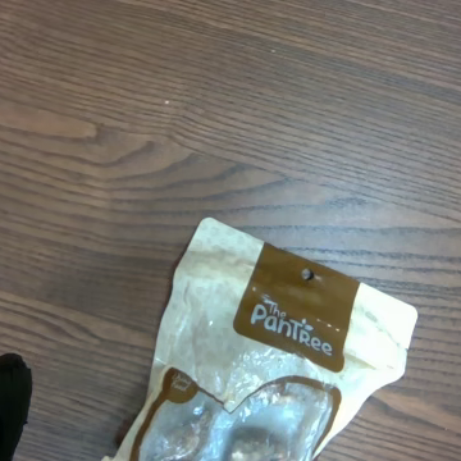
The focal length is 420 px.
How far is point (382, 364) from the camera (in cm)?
27.2
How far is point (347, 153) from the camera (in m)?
0.29
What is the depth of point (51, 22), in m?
0.29
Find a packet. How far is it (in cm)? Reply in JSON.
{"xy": [284, 338], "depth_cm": 26.7}
